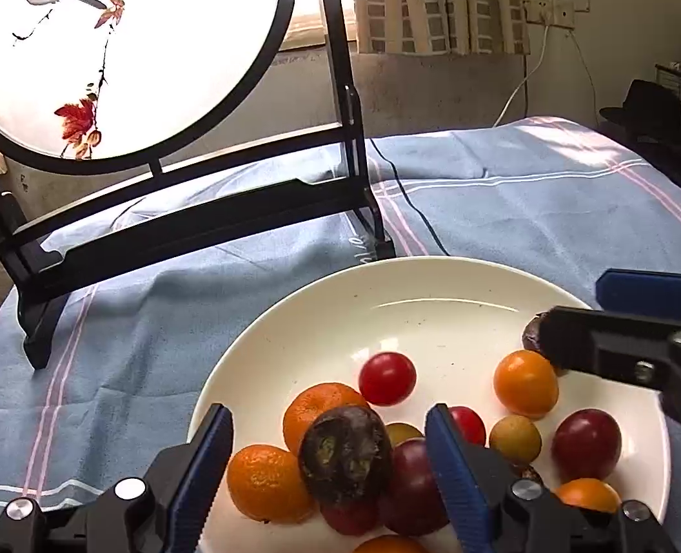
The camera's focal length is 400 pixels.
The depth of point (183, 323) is 0.306 m.
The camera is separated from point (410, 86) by 0.969 m.
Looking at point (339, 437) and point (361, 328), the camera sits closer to point (339, 437).
